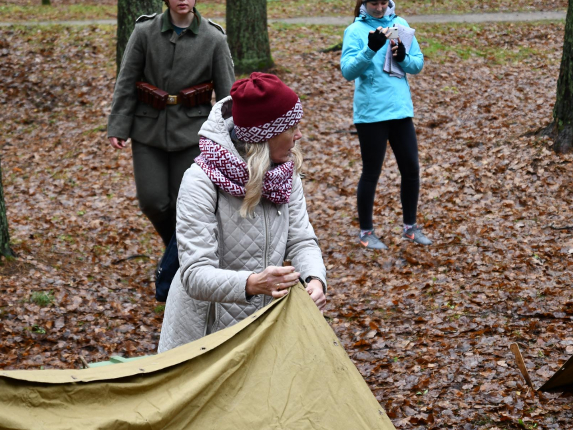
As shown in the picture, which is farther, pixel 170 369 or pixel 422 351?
pixel 422 351

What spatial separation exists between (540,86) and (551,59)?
2.11 meters

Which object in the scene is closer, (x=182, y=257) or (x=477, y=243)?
(x=182, y=257)

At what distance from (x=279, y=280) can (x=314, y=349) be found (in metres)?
0.31

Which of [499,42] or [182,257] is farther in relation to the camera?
[499,42]

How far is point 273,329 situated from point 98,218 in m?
6.12

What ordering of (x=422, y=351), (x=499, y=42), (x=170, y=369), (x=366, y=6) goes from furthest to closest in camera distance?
(x=499, y=42) → (x=366, y=6) → (x=422, y=351) → (x=170, y=369)

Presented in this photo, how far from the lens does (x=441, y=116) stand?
11206 millimetres

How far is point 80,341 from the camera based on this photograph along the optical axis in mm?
5607

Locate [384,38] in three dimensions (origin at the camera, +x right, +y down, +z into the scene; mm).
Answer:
(870, -1560, 6328)

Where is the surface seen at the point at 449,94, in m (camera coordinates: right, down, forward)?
(2.75, -2.03, 12.11)

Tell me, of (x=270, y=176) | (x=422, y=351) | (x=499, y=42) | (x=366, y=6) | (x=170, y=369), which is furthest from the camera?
(x=499, y=42)

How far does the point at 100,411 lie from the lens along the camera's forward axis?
7.90ft

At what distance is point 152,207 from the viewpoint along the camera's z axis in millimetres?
5393

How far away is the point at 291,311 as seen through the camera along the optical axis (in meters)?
2.93

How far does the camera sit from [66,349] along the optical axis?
17.9 feet

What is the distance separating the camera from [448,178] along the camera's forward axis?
8924mm

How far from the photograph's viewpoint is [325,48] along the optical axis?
1413 cm

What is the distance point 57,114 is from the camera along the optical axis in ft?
39.8

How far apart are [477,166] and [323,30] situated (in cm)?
764

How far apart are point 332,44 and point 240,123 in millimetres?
11838

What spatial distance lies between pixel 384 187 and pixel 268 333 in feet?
21.3

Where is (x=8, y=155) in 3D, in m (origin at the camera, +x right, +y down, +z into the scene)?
(-4.18, -0.90, 10.86)
